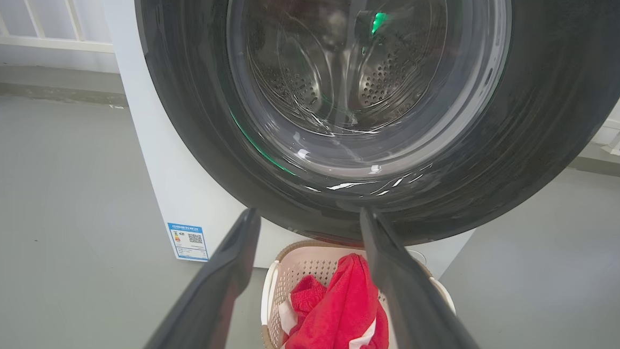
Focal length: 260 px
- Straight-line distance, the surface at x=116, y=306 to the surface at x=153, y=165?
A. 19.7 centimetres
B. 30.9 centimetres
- B
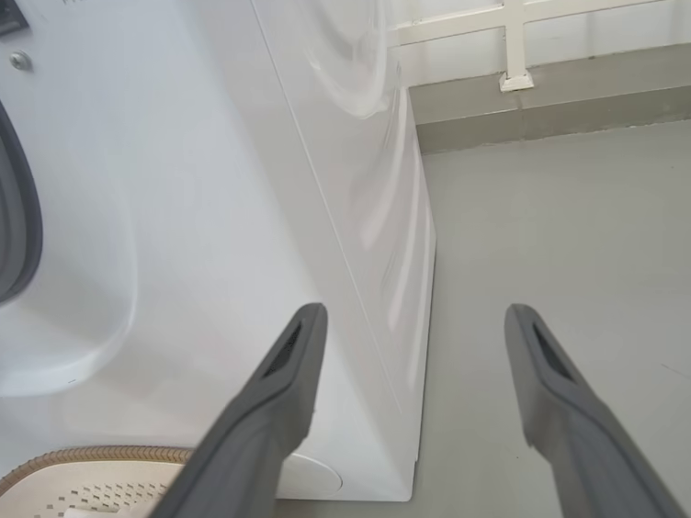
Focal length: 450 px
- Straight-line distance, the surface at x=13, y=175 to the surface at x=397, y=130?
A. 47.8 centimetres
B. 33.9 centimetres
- B
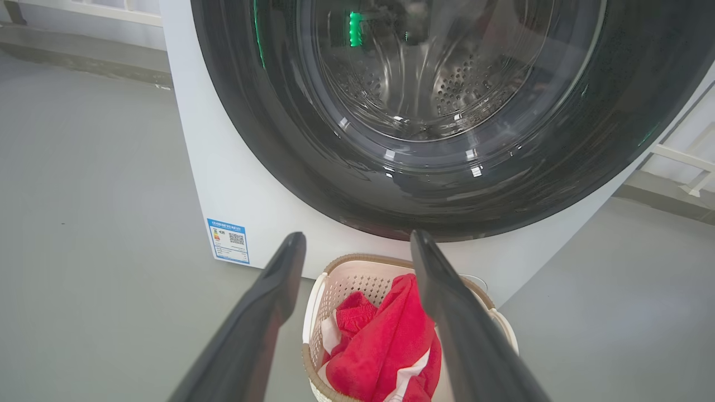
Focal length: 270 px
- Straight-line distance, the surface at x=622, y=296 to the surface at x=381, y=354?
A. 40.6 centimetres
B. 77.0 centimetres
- B
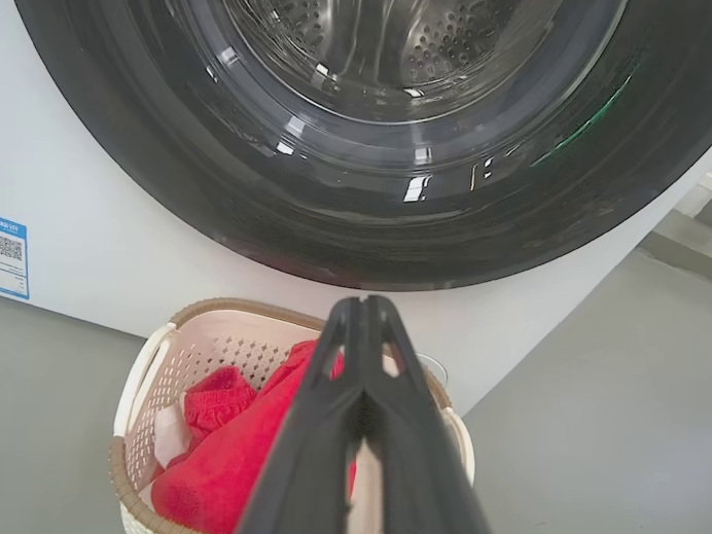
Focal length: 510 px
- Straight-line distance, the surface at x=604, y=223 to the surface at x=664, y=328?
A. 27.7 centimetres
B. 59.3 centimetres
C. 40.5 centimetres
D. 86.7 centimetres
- D
